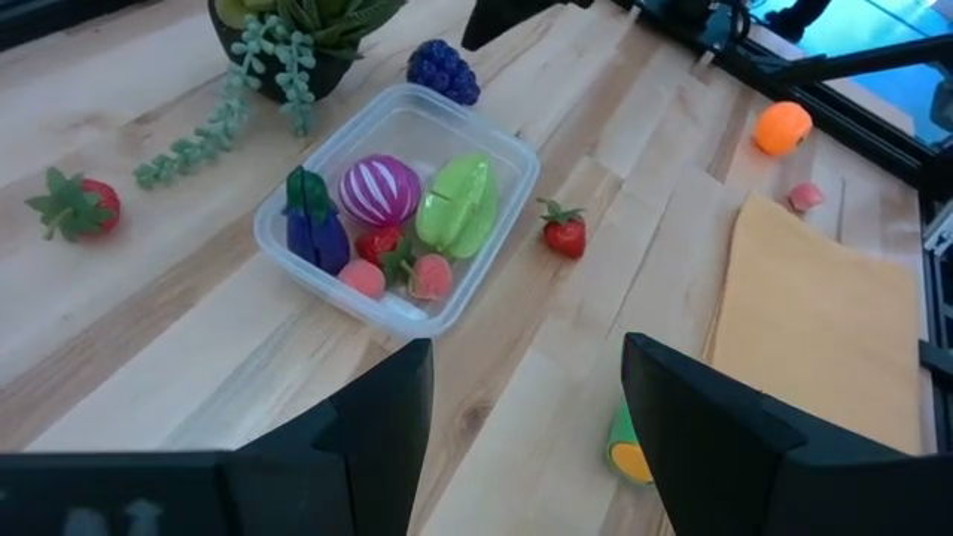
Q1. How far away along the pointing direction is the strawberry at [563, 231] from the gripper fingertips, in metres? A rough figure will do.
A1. 0.24 m

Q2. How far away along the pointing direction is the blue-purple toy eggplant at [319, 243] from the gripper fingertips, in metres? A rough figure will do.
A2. 0.16 m

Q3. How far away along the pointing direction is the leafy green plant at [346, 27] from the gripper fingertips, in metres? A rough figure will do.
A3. 0.25 m

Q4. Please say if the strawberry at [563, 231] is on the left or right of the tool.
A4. right

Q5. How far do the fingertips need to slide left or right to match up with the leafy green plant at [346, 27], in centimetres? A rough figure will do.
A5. 10 cm to the left

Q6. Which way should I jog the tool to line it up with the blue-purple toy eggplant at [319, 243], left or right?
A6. left

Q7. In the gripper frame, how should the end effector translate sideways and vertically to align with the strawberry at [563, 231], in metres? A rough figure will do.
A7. 0.05 m to the right, 0.04 m down

